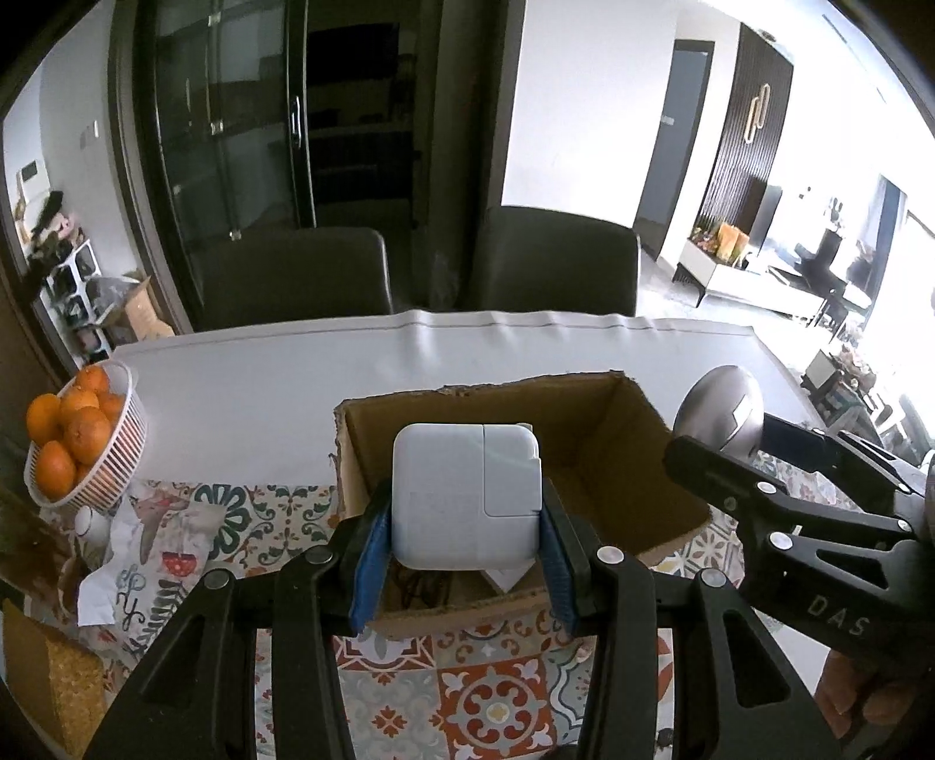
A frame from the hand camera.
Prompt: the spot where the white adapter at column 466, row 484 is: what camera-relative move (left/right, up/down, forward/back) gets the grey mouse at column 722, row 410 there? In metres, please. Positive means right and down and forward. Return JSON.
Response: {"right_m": -0.102, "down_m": 0.020, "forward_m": -0.015}

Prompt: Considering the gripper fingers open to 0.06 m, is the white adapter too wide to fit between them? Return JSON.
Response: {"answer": false}

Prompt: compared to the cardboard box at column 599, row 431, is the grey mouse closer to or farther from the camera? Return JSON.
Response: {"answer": "closer"}

